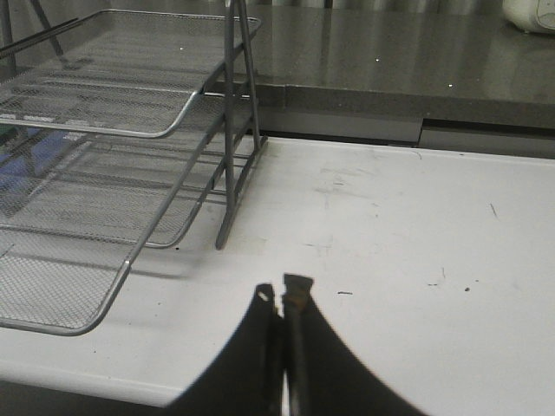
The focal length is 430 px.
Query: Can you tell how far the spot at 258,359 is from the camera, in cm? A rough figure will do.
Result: 8 centimeters
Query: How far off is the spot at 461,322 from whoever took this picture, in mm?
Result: 421 millimeters
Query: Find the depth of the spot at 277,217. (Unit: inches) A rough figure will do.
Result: 22 inches
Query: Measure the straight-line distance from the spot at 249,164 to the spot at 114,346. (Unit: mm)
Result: 323 millimeters
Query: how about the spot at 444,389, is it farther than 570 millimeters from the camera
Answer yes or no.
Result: no
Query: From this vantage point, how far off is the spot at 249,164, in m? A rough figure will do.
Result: 0.63 meters
